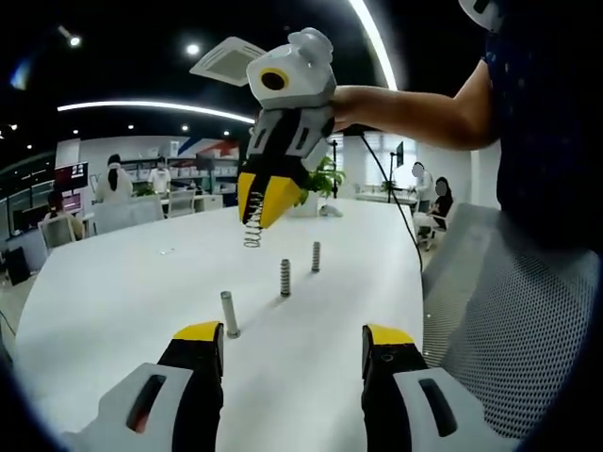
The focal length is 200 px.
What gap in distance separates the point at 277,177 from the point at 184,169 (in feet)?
18.014

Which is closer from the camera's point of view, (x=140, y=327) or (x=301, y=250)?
(x=140, y=327)

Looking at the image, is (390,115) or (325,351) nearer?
(325,351)

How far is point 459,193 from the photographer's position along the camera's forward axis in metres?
3.482

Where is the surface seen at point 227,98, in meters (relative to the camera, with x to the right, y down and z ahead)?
(-1.439, -2.800, 3.232)

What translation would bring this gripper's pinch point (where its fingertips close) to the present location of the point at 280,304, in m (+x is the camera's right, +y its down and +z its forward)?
(-0.028, 0.044, 0.159)

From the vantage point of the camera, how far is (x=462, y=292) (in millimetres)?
221

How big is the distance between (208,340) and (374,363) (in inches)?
3.05

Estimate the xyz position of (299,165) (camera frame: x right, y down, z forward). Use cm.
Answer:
(0.2, -6.0, 16.7)

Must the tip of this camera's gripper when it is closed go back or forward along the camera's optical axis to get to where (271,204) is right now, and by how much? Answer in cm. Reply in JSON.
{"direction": "forward", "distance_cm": 5.2}

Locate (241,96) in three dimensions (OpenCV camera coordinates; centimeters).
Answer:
(-113.8, -281.4, 325.4)

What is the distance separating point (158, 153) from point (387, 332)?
5646 millimetres

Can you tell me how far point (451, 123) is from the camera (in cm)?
19.6

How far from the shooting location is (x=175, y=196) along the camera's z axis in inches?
102.07

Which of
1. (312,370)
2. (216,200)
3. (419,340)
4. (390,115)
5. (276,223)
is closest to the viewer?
(312,370)

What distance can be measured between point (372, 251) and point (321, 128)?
1.294 ft

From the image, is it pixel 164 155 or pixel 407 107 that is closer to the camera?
pixel 407 107

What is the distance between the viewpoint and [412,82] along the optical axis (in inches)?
84.28

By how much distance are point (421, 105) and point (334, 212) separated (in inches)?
32.26

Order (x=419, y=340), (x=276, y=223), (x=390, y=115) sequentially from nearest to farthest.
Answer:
(x=419, y=340)
(x=390, y=115)
(x=276, y=223)

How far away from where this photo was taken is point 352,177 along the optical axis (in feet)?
15.892

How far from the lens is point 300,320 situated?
24.0 cm

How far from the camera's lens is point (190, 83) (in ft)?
7.765

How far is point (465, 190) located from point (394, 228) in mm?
4543

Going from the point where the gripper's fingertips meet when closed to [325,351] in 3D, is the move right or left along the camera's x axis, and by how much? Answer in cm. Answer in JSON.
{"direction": "right", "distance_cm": 2.7}

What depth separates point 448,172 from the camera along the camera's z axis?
3597 mm

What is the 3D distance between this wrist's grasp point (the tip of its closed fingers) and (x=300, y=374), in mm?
85
